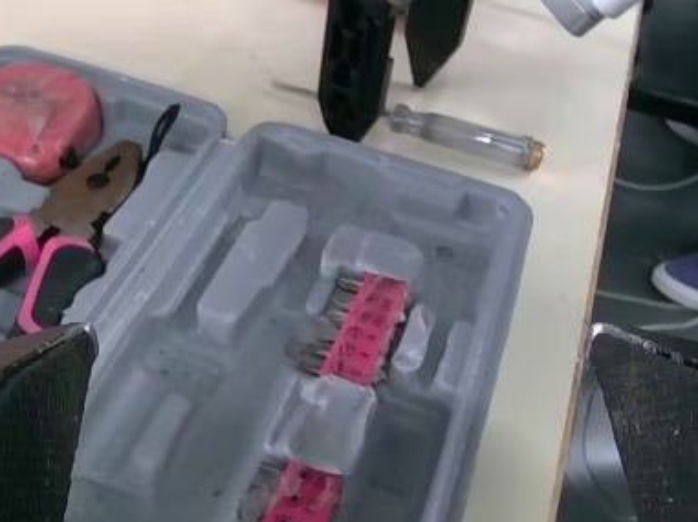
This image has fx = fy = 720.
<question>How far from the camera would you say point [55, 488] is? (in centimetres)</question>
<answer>8.2 centimetres</answer>
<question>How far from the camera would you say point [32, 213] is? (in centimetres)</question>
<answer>26.0 centimetres</answer>
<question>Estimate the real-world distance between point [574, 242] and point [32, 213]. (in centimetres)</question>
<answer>21.5 centimetres</answer>
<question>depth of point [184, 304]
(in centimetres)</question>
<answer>24.4 centimetres</answer>
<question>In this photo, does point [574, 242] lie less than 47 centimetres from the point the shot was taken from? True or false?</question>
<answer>True</answer>
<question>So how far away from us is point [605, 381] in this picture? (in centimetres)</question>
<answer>10.5 centimetres</answer>
